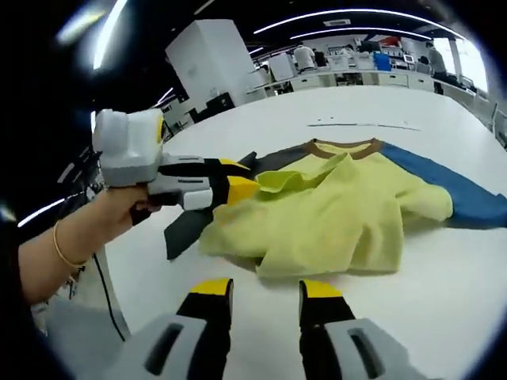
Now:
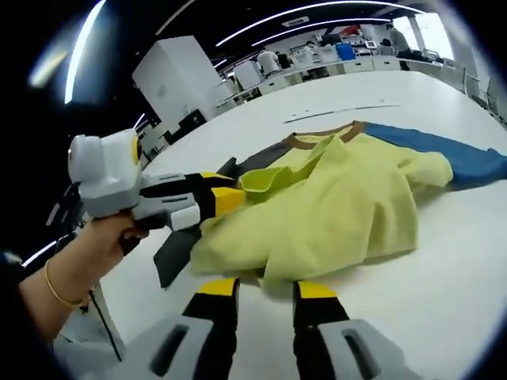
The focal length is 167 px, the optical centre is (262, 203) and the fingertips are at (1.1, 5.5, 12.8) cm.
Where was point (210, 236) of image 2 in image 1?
[220, 221]
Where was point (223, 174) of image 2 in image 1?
[240, 164]
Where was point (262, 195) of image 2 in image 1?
[274, 194]
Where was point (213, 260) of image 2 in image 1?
[219, 244]
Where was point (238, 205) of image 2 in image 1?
[250, 197]
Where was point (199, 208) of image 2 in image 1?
[212, 193]
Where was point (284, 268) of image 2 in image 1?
[279, 263]
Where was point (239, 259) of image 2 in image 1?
[243, 247]
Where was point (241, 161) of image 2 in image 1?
[260, 156]
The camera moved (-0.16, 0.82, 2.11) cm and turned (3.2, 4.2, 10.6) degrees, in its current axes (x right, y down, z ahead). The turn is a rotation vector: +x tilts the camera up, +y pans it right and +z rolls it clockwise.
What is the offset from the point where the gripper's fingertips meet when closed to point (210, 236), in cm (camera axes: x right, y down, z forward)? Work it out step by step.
In image 1: (220, 221)
Lens distortion: small
Corrected for the turn = (220, 221) rotated by (-3.2, -4.2, -10.6) degrees = (211, 240)
Parallax in y = 240 - 236 = 4 px, too small to triangulate
Depth ~ 17.9 cm
Right of the camera ~ -5.9 cm
Down from the camera ~ 3.7 cm
From the fingertips = (right, down, depth) - fingertips = (-5.9, 3.7, 17.9) - (1.1, 5.5, 12.8) = (-7.0, -1.8, 5.1) cm
Would closing now pinch that exact spot? no
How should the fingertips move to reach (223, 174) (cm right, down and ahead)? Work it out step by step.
In image 1: (240, 164)
Lens distortion: small
Corrected for the turn = (240, 164) rotated by (-3.2, -4.2, -10.6) degrees = (222, 179)
Parallax in y = 179 - 174 = 5 px, too small to triangulate
Depth ~ 27.0 cm
Right of the camera ~ -6.6 cm
Down from the camera ~ -4.8 cm
From the fingertips = (right, down, depth) - fingertips = (-6.6, -4.8, 27.0) - (1.1, 5.5, 12.8) = (-7.7, -10.3, 14.2) cm
Would closing now pinch that exact spot? no
